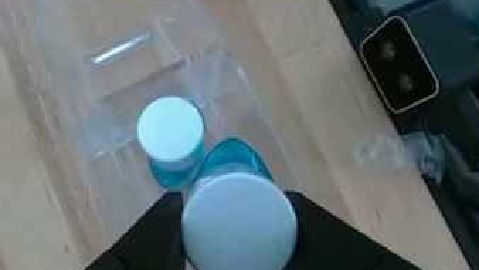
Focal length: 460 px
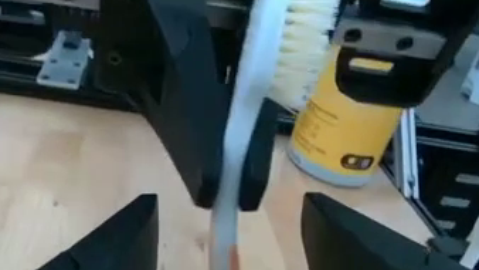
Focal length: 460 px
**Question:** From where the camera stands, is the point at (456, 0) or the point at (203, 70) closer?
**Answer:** The point at (203, 70).

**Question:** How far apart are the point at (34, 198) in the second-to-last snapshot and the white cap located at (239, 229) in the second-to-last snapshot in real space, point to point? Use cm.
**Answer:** 18.0 cm.

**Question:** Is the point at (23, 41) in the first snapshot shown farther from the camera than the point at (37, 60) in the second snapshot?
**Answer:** Nope.

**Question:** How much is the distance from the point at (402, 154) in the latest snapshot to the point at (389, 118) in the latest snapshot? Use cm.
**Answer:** 8.6 cm.

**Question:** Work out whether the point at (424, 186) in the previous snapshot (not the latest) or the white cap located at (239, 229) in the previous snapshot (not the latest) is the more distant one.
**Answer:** The point at (424, 186) in the previous snapshot (not the latest).

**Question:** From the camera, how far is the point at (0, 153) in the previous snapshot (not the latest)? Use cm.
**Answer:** 23.3 cm.

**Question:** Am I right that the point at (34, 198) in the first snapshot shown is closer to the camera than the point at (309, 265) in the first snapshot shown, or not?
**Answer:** Nope.

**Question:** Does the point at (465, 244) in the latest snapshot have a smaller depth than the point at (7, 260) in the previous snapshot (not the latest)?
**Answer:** Nope.

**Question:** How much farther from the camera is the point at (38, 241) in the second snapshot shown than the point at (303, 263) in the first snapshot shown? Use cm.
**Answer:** 25.7 cm.

